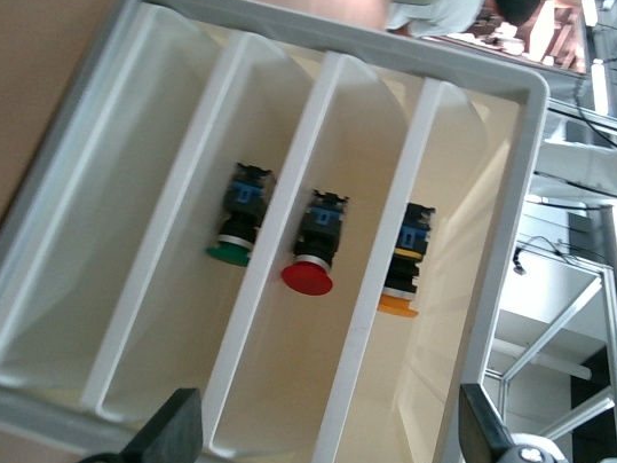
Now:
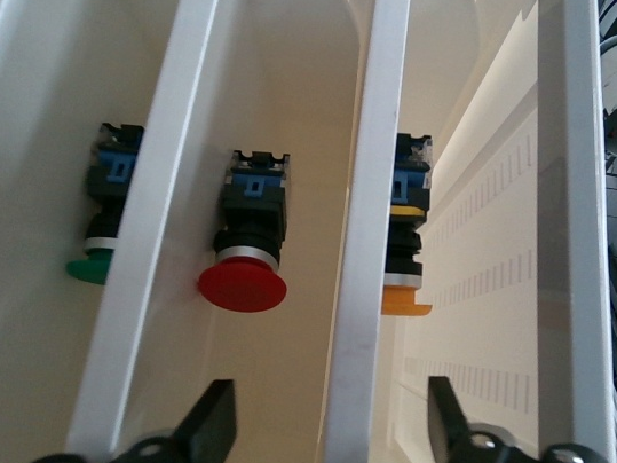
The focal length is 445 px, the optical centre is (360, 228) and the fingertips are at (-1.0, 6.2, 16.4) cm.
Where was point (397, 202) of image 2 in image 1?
[406, 247]
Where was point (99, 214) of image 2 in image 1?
[228, 220]
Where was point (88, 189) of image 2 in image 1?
[224, 204]
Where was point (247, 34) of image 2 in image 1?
[335, 123]
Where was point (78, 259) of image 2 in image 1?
[214, 246]
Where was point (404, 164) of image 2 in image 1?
[414, 224]
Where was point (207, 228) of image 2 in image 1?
[292, 238]
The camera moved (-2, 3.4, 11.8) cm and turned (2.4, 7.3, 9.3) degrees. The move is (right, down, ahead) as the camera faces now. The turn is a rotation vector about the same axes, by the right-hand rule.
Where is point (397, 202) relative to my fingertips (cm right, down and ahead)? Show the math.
Same point in image 1: (406, 247)
Lens distortion: small
With the camera's turn undone = (406, 247) rotated by (-2.4, -7.3, -9.3) degrees = (353, 262)
Parallax in y = 262 - 202 = 60 px
Pixels from centre = 262 - 228 = 34 px
Depth = (focal length · move down - pixels from centre · move ahead) / parallax = (445 · 3.4 - 34 · 11.8) / 60 = (1513 - 401.2) / 60 = 1111.8 / 60 = 18.5 cm
Right of the camera = (x - centre x) · depth / focal length = (397 - 360) · 18.5 / 445 = 1.5 cm
Down from the camera = (y - centre y) · depth / focal length = (202 - 228) · 18.5 / 445 = -1.1 cm
From the fingertips = (right, down, depth) - fingertips = (1.5, -1.1, 18.5) - (-1.0, 6.2, 16.4) = (2.5, -7.3, 2.1) cm
Between the fingers? no
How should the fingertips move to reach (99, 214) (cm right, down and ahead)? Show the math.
Same point in image 1: (228, 220)
Lens distortion: small
With the camera's turn undone = (228, 220) rotated by (-2.4, -7.3, -9.3) degrees = (166, 266)
Parallax in x = 166 - 99 = 67 px
Pixels from centre = 166 - 360 = -194 px
Depth = (focal length · move right - pixels from centre · move ahead) / parallax = (445 · (-2) - (-194) · 11.8) / 67 = (-890 - (-2289.2)) / 67 = 1399.2 / 67 = 20.9 cm
Right of the camera ≈ -12.4 cm
Down from the camera ≈ -0.6 cm
From the fingertips = (right, down, depth) - fingertips = (-12.4, -0.6, 20.9) - (-1.0, 6.2, 16.4) = (-11.4, -6.8, 4.5) cm
Between the fingers? no
